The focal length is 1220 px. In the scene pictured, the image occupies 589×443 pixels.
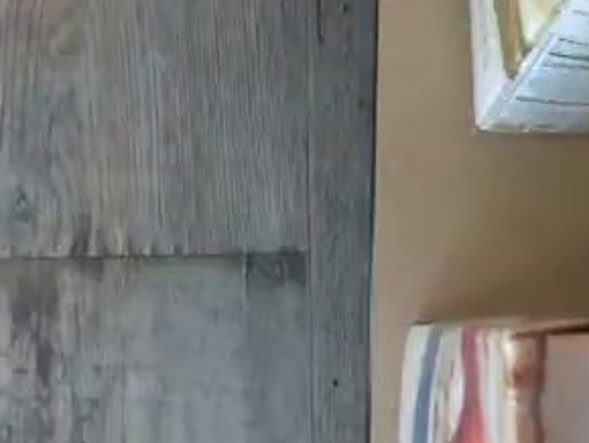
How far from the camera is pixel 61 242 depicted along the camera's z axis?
0.44m

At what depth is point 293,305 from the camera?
17.06 inches

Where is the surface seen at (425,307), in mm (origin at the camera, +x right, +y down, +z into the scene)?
(38, 25, 350)

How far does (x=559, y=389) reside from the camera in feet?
0.49

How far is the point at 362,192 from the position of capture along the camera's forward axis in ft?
1.43

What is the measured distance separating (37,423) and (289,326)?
3.65 inches

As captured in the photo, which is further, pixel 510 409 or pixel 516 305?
pixel 516 305

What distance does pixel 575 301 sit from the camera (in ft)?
1.14

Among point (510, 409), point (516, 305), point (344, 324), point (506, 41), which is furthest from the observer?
point (344, 324)

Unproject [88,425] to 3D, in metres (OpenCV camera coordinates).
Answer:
(-0.071, 0.071, 0.435)

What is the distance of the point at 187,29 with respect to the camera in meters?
0.45

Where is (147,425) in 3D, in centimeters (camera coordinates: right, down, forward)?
(-5.1, 7.1, 43.4)

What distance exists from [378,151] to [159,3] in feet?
0.42

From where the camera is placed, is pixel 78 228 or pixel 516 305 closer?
pixel 516 305

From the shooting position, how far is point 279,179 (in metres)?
0.44

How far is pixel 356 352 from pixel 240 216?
6.3 centimetres

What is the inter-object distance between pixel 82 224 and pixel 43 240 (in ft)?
0.05

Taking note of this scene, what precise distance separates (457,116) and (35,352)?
17.9cm

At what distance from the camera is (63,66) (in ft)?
1.47

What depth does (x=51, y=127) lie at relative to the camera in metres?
0.45

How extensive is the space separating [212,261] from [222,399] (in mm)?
49

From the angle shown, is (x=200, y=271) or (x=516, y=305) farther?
(x=200, y=271)

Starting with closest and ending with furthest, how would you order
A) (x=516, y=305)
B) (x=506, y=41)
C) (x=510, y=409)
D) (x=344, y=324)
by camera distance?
(x=510, y=409) < (x=506, y=41) < (x=516, y=305) < (x=344, y=324)
